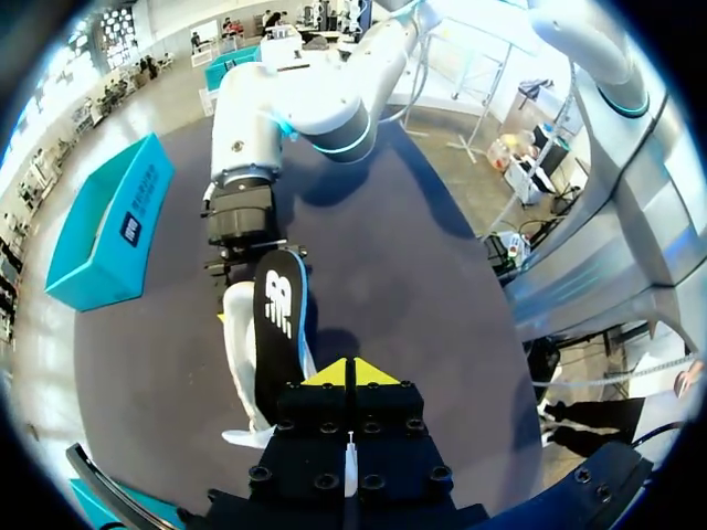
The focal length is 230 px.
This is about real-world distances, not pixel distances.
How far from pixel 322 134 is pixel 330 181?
183mm

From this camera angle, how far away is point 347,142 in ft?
0.951

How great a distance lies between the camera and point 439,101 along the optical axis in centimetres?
211.4

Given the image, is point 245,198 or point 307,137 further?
point 307,137

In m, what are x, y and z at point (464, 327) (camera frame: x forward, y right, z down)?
(0.326, 0.175, 0.088)

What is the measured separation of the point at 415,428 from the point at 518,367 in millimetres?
368

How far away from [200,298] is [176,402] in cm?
17.9

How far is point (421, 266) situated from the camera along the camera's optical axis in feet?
1.202

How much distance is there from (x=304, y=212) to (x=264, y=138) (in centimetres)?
17.5

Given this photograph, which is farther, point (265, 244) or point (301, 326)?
point (265, 244)

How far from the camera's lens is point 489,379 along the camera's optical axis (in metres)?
0.290

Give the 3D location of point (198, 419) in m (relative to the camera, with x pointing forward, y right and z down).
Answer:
(0.237, -0.227, 0.220)

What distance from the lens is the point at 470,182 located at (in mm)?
1605

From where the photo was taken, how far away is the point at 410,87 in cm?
211.3

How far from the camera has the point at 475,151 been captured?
183.4 cm

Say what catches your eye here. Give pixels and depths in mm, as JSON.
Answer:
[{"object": "insole", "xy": [280, 332], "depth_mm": 201}]

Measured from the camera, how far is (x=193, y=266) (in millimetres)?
340

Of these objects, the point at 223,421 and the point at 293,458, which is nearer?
the point at 293,458
